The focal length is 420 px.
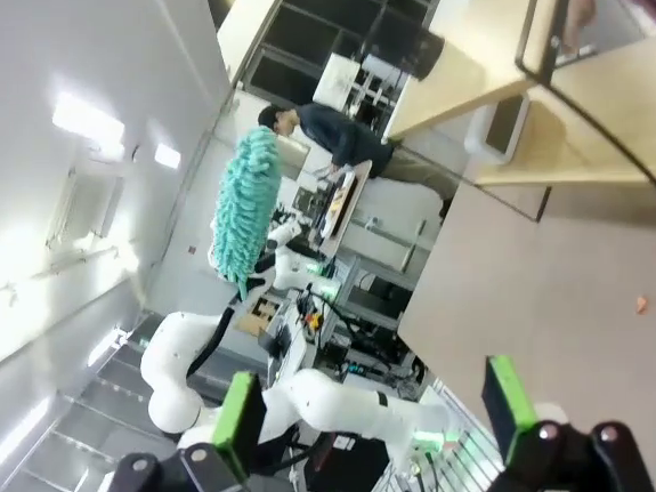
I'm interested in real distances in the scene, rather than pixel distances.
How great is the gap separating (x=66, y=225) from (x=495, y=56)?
3085 millimetres

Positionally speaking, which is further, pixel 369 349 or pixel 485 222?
pixel 369 349

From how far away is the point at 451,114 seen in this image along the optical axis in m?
0.44

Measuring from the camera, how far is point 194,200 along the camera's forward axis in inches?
196.67

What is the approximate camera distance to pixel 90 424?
299.8 centimetres

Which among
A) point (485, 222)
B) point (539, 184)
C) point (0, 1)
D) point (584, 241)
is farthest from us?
point (0, 1)

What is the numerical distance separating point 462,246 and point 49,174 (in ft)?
8.09

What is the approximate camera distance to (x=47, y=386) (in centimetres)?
285.4

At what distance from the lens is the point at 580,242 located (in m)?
0.62

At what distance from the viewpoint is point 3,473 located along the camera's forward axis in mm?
2004

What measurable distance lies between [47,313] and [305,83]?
3.92 metres

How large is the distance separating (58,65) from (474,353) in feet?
8.04

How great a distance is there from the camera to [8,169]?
5.857 feet

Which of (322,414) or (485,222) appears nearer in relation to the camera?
(322,414)

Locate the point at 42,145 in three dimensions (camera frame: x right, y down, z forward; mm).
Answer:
(-1703, -617, 2039)

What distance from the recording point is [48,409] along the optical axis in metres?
2.82

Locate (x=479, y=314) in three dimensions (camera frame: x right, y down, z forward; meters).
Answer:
(0.328, 0.146, 0.851)

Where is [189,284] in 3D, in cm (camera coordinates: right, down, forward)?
(-170.8, 47.5, 494.6)

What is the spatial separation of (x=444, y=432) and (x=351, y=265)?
6.917 ft

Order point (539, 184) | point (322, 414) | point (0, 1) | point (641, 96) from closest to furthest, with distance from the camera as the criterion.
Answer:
point (641, 96)
point (539, 184)
point (322, 414)
point (0, 1)

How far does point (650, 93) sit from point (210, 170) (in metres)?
5.11

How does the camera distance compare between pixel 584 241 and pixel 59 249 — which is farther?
pixel 59 249

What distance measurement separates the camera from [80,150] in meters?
2.48
